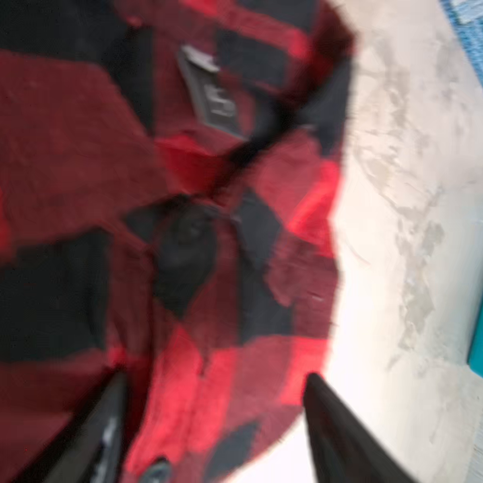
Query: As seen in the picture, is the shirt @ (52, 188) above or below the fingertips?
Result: above
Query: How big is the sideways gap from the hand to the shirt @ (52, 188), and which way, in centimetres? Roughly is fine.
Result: left 3
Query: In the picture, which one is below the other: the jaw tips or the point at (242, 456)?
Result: the point at (242, 456)
